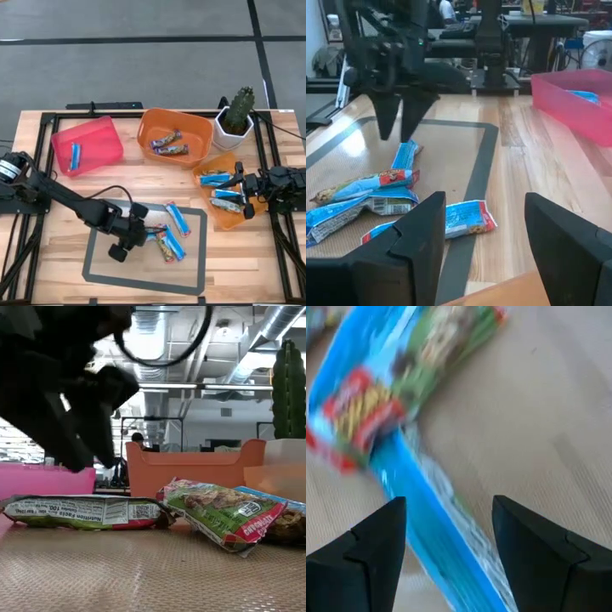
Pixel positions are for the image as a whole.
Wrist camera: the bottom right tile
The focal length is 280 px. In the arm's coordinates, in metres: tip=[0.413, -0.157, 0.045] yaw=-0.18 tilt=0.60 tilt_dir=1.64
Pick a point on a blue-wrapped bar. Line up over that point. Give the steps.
Blue-wrapped bar: at (437, 528)
Going straight down, the gripper lands at: (457, 513)
Gap right in the picture ≈ -0.010 m
Gap up in the picture ≈ -0.008 m
Picture right, in the arm's axes = (cos(yaw), sin(yaw)) = (cos(-0.18), sin(-0.18)) = (0.984, -0.179)
Picture up, in the arm's axes = (-sin(yaw), cos(yaw)) = (0.179, 0.984)
Move = gap right × picture right + gap up × picture up = -0.010 × (0.984, -0.179) + (-0.008) × (0.179, 0.984) = (-0.011, -0.006) m
New position = tip + move = (0.413, -0.157) + (-0.011, -0.006) = (0.402, -0.163) m
Length of the move = √((-0.011)² + (-0.006)²) = 0.013 m
Lined up already (within 0.02 m)? 0.013 < 0.02, so yes
